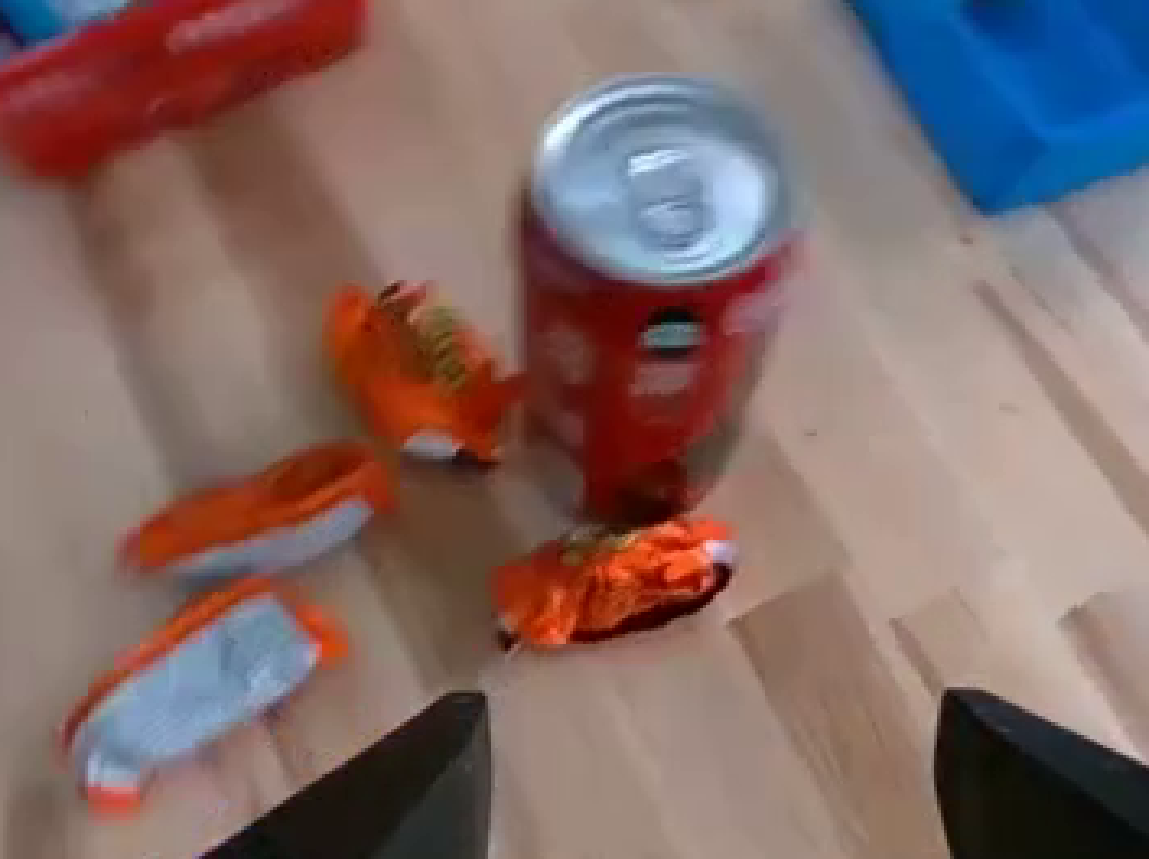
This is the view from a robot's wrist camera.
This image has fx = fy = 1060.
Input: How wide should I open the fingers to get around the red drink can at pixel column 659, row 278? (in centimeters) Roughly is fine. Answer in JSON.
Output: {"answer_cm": 6}
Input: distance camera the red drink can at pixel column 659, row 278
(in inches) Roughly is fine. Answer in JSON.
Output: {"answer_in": 8}
